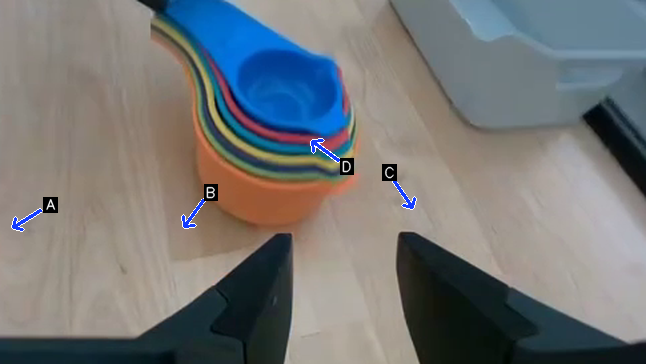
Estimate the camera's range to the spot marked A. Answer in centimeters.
20 centimeters.
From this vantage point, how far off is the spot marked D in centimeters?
19 centimeters.
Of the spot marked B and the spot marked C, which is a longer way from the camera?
The spot marked C.
